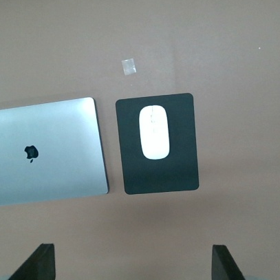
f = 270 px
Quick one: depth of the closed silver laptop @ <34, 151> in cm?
59
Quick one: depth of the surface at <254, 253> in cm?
58
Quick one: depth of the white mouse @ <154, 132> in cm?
57
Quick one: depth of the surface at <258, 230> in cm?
57
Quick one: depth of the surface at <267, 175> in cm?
56
